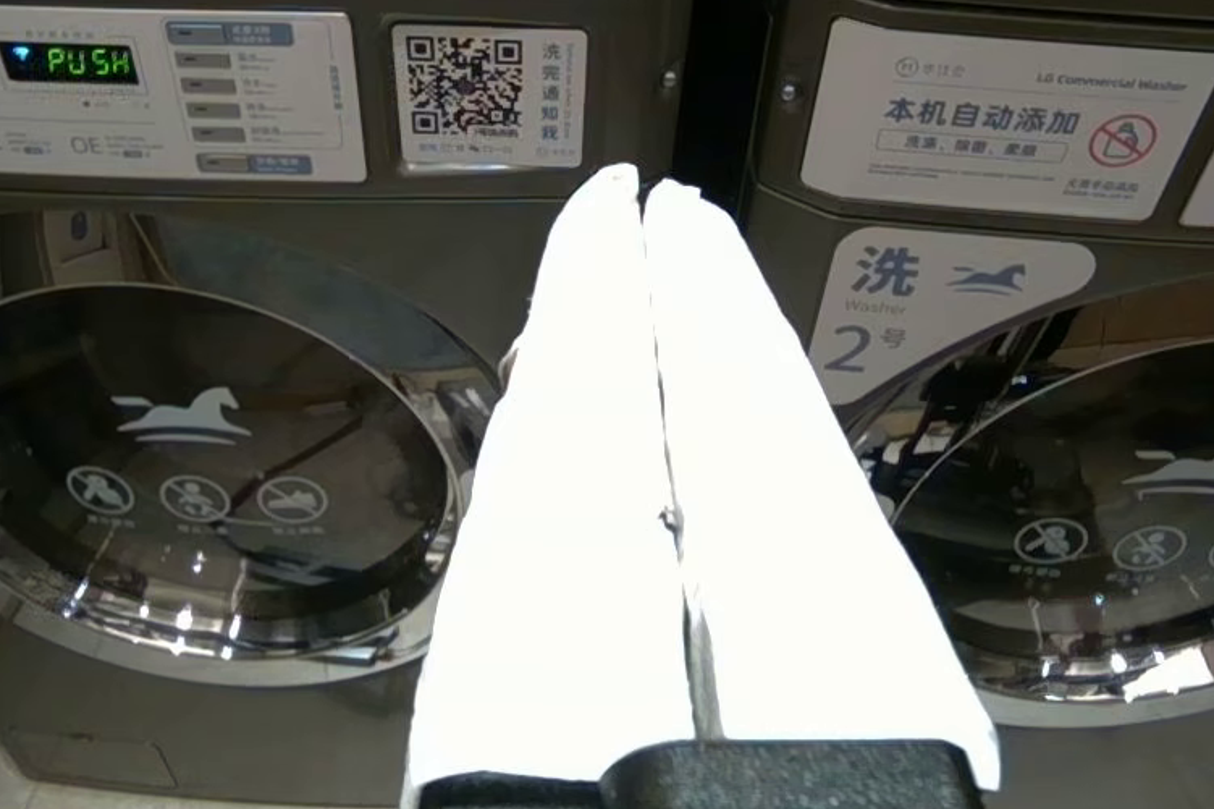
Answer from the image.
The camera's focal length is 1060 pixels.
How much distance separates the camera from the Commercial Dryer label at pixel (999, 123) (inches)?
Approx. 22.0 inches.
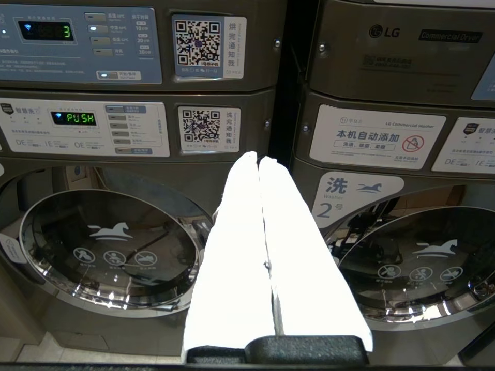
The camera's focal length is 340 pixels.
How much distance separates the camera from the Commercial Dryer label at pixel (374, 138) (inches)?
Approx. 21.8 inches.
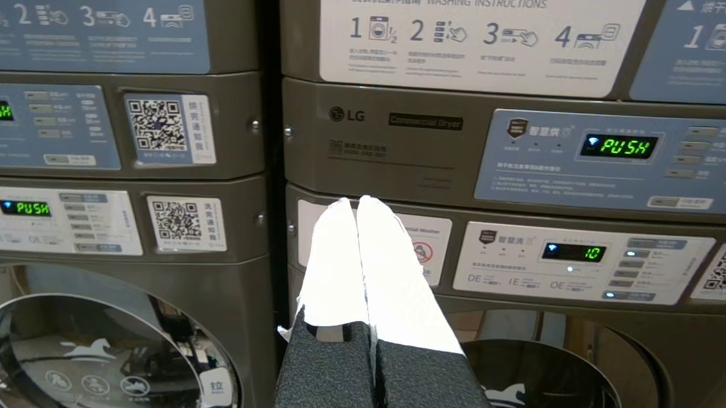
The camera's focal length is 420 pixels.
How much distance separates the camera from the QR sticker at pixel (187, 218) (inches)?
Approx. 22.4 inches.
